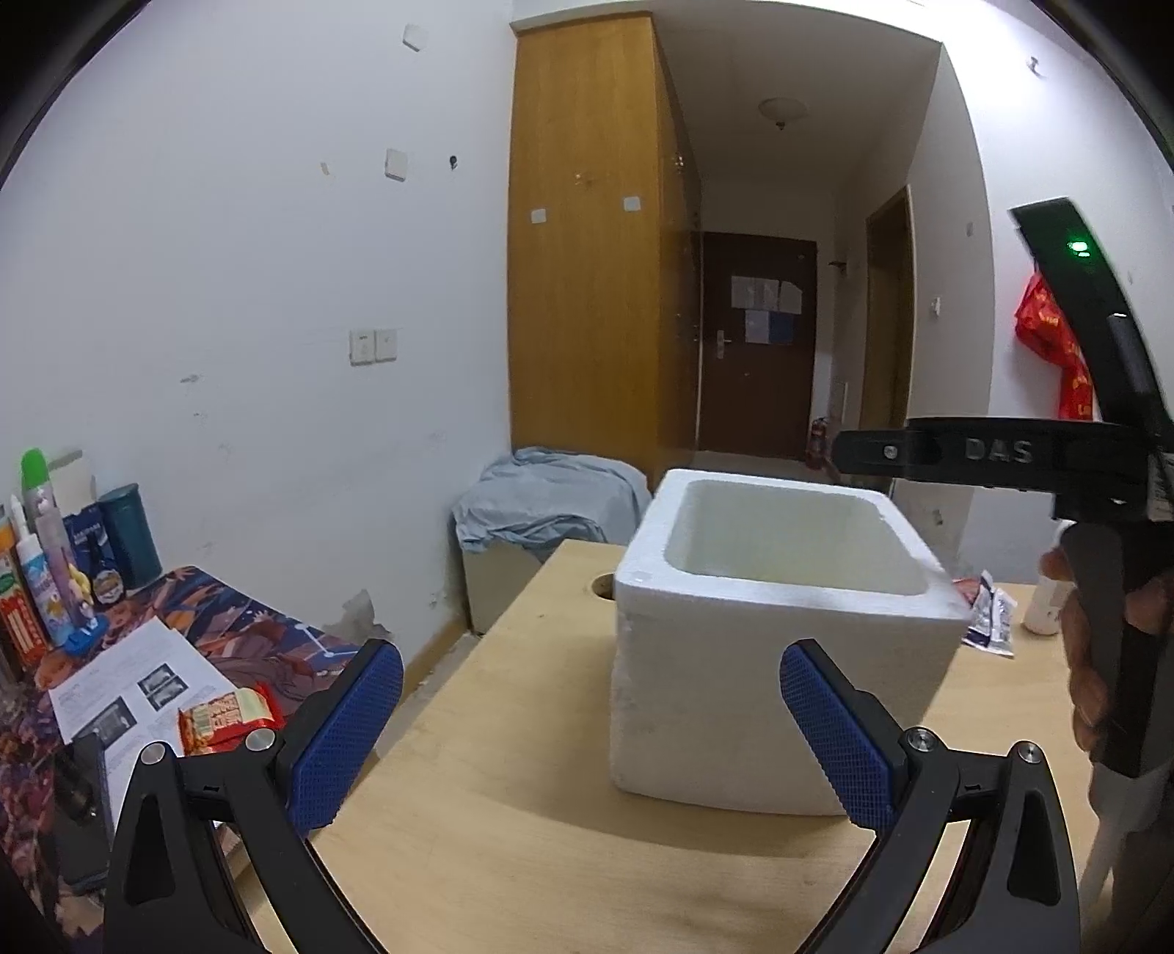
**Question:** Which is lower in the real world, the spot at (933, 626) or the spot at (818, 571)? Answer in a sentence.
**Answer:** The spot at (818, 571) is lower.

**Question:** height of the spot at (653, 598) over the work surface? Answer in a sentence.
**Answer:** It's 6.2 inches up.

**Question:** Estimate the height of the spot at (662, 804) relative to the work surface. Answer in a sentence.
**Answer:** It's 0.0 inches up.

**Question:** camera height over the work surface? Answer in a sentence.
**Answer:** It's 10.3 inches up.

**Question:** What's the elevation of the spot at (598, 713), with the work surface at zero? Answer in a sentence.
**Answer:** It's 0.0 inches up.

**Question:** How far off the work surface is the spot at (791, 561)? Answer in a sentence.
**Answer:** Its height is 4.1 inches.

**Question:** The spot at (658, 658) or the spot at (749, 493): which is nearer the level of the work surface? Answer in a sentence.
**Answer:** It's the spot at (658, 658).

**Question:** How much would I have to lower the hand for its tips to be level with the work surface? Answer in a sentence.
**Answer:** The tips are 7.1 inches up.

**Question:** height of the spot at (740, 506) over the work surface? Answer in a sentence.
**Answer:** Its height is 5.6 inches.

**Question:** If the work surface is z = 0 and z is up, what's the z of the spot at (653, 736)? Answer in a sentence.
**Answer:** It's 2.7 inches up.

